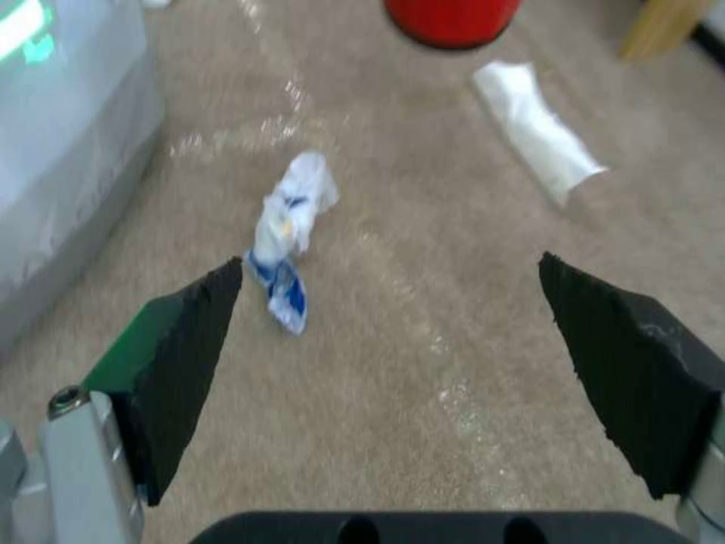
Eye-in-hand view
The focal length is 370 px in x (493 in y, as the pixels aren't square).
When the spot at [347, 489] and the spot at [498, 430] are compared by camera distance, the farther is the spot at [498, 430].
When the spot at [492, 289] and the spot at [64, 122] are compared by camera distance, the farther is the spot at [492, 289].
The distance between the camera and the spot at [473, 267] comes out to 391 mm.
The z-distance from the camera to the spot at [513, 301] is 377 mm.
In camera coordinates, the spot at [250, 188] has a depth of 347 mm.
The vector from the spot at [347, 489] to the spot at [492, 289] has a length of 214 mm.
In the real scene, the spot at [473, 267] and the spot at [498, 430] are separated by 134 mm, point to point.
